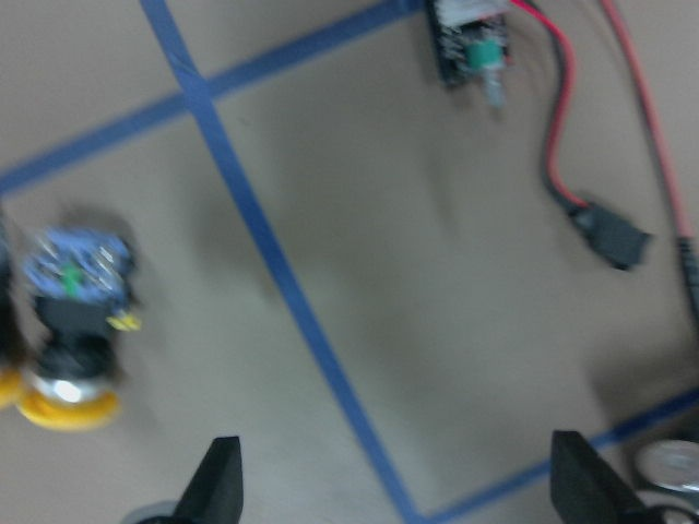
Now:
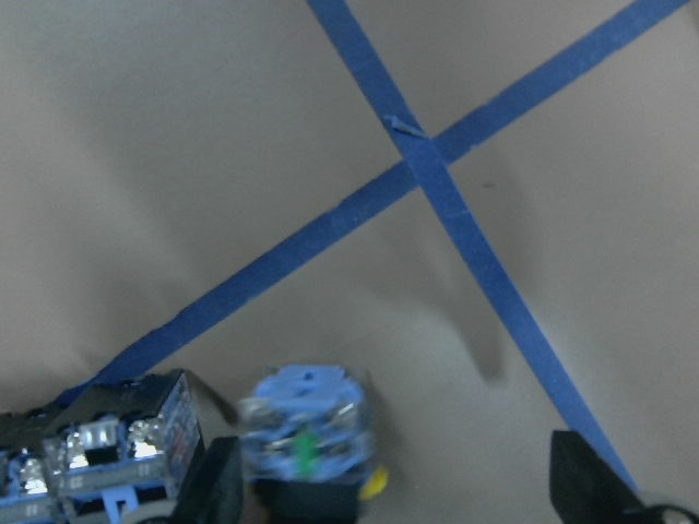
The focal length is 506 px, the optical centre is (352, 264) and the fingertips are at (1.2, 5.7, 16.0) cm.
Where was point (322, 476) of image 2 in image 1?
[85, 299]
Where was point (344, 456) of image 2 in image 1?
[102, 287]
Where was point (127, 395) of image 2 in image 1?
out of view
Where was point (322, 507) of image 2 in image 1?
[82, 322]
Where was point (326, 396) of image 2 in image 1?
[95, 242]
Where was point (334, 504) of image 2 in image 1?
[90, 322]
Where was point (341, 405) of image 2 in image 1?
[105, 250]
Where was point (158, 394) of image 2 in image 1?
out of view
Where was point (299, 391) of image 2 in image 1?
[76, 235]
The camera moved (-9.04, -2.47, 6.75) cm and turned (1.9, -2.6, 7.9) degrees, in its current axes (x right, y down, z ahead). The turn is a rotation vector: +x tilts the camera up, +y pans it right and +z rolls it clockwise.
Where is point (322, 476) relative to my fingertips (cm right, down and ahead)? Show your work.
In image 1: (85, 299)
Lens distortion: small
Corrected for the turn = (85, 299) rotated by (-1.9, 2.6, -7.9) degrees = (121, 349)
Shift in x = 121 − 322 = -201 px
Pixels from centre = 121 − 352 = -231 px
Depth = (focal length × move right − pixels from centre × move ahead) / shift = (506 × (-9.04) − (-231) × 6.75) / (-201) = (-4574.24 − (-1559.25)) / (-201) = -3014.99 / (-201) = 15.0 cm
Right of the camera = (x − centre x) × depth / focal length = (322 − 352) × 15.0 / 506 = -0.9 cm
Down from the camera = (y − centre y) × depth / focal length = (476 − 264) × 15.0 / 506 = 6.3 cm
From the fingertips = (right, down, depth) − fingertips = (-0.9, 6.3, 15.0) − (1.2, 5.7, 16.0) = (-2.1, 0.6, -1.0) cm
Would the fingertips close on that exact spot? maybe
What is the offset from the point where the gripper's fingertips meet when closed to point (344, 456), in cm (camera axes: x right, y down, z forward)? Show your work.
In image 1: (102, 287)
Lens distortion: small
Corrected for the turn = (102, 287) rotated by (-1.9, 2.6, -7.9) degrees = (136, 335)
Shift in x = 136 − 344 = -208 px
Pixels from centre = 136 − 352 = -216 px
Depth = (focal length × move right − pixels from centre × move ahead) / shift = (506 × (-9.04) − (-216) × 6.75) / (-208) = (-4574.24 − (-1458)) / (-208) = -3116.24 / (-208) = 15.0 cm
Right of the camera = (x − centre x) × depth / focal length = (344 − 352) × 15.0 / 506 = -0.2 cm
Down from the camera = (y − centre y) × depth / focal length = (456 − 264) × 15.0 / 506 = 5.7 cm
From the fingertips = (right, down, depth) − fingertips = (-0.2, 5.7, 15.0) − (1.2, 5.7, 16.0) = (-1.4, 0.0, -1.0) cm
Would the fingertips close on that exact spot? yes
